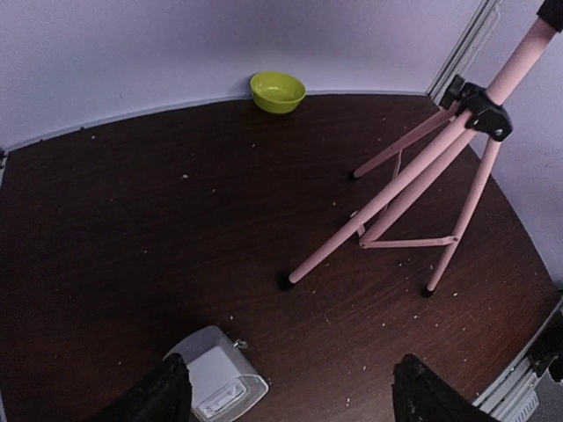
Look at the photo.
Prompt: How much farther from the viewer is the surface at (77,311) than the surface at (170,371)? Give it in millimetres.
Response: Looks like 235 millimeters.

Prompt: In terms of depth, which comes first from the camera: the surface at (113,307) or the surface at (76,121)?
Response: The closer one is the surface at (113,307).

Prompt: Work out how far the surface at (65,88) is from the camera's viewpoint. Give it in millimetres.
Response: 401 millimeters.

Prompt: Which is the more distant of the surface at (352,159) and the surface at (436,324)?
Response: Farther: the surface at (352,159)

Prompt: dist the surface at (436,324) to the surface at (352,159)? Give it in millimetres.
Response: That's roughly 341 millimeters.

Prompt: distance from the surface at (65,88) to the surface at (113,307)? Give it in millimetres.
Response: About 406 millimeters.

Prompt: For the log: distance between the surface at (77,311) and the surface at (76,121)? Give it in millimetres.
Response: Approximately 385 millimeters.

